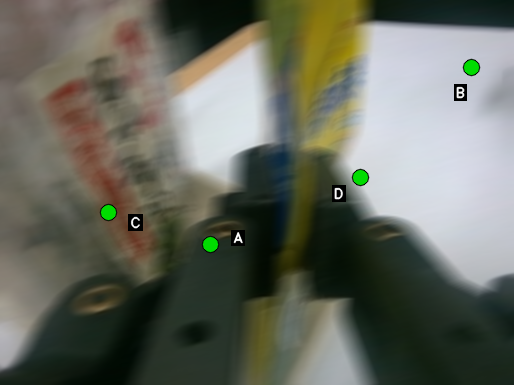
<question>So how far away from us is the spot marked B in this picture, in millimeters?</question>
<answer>441 millimetres.</answer>
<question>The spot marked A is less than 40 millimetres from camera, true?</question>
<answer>No.</answer>
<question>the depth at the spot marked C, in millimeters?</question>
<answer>117 millimetres.</answer>
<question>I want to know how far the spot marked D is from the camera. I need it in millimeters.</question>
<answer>321 millimetres.</answer>
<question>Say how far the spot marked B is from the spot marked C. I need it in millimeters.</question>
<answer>488 millimetres.</answer>
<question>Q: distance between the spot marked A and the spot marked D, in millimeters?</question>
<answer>272 millimetres.</answer>
